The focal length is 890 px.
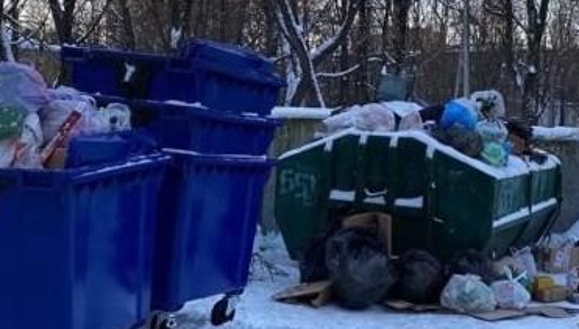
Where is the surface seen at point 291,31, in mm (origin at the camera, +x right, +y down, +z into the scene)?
(31, -2430, 16364)

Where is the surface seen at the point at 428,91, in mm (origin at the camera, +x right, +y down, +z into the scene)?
(6088, -3214, 38953)

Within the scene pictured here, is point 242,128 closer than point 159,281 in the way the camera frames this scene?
No

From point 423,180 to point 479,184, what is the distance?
0.50 metres

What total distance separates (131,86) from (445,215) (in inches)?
120

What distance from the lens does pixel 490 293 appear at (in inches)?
266

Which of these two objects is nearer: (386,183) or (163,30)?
(386,183)

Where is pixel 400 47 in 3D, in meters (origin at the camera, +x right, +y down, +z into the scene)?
(2.11, -2.23, 16.93)

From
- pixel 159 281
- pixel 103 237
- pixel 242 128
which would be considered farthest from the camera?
pixel 242 128

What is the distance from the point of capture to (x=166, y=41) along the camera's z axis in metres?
26.4

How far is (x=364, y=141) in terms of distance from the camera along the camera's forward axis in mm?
7843

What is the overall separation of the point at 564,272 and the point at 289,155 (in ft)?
9.37

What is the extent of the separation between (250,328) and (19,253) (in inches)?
86.0

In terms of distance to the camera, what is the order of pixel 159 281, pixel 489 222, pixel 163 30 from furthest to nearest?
pixel 163 30 > pixel 489 222 > pixel 159 281

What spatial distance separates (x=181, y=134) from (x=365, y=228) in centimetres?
246

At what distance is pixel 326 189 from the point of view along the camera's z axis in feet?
26.2

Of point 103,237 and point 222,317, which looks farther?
point 222,317

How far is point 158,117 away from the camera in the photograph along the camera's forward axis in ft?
17.9

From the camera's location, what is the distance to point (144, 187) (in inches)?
182

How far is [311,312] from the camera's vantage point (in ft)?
21.7

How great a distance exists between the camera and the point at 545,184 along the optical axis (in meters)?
9.32

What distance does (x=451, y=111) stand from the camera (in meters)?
8.06

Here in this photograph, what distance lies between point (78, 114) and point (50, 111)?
125mm
